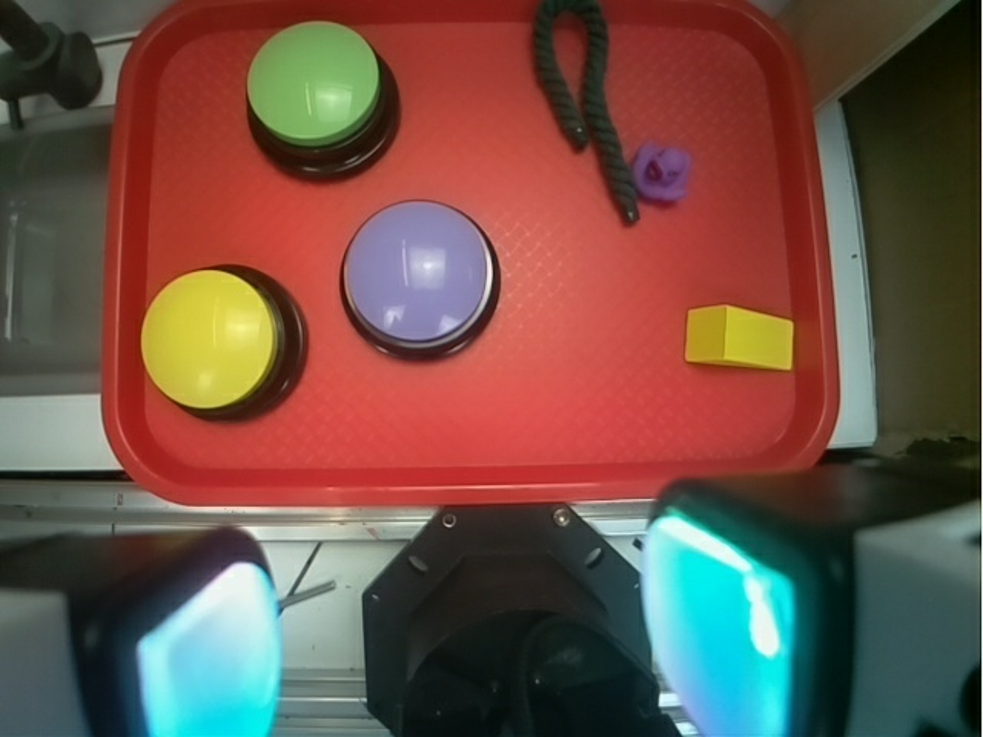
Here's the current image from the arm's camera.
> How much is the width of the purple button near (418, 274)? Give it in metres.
0.077
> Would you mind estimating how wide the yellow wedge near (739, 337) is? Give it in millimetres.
32
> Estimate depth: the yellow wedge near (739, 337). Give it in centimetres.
27.2
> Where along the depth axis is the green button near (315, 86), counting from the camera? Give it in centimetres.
25.9
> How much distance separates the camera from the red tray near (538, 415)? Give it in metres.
0.290
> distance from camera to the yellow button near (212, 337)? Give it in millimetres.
248
